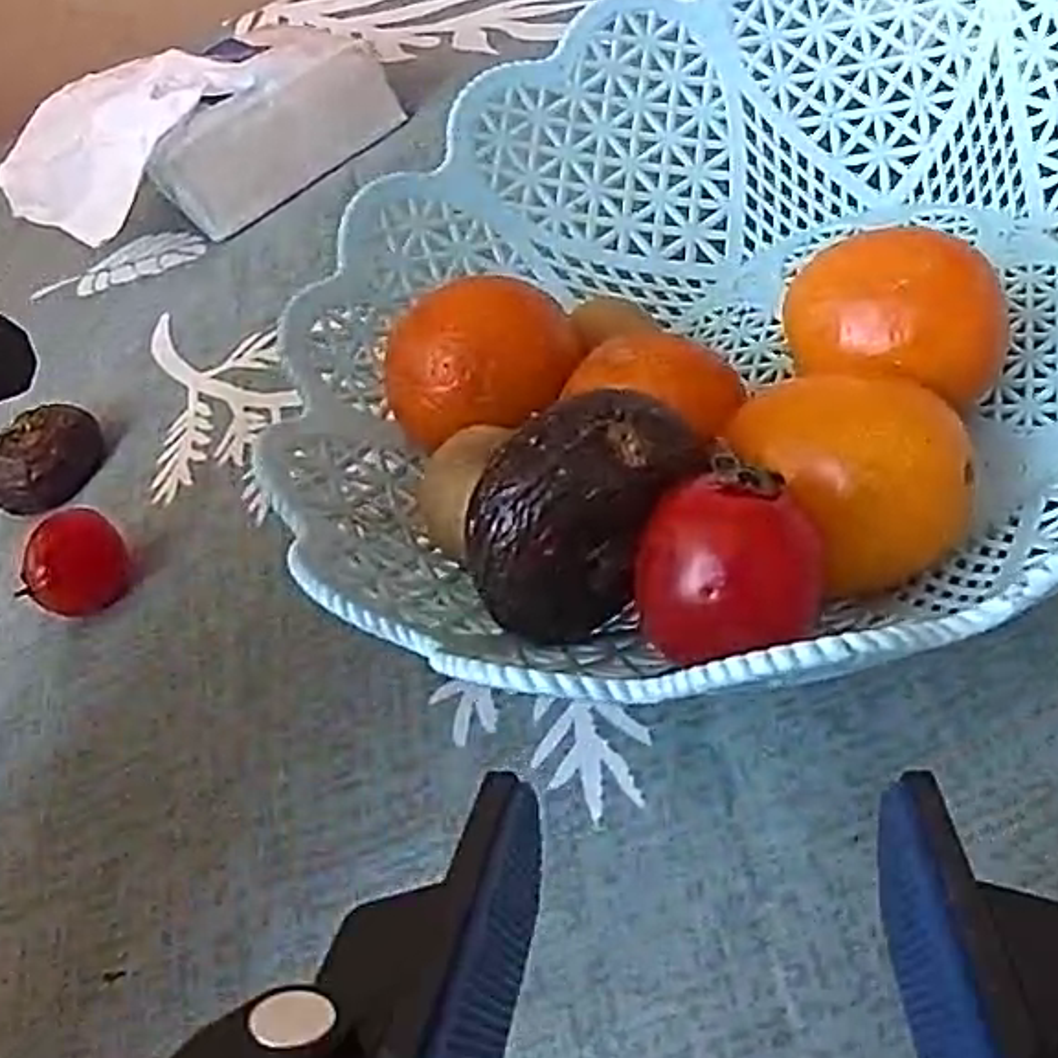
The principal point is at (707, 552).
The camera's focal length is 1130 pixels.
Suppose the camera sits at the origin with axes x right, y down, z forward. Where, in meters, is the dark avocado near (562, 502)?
-0.019, -0.003, 0.159

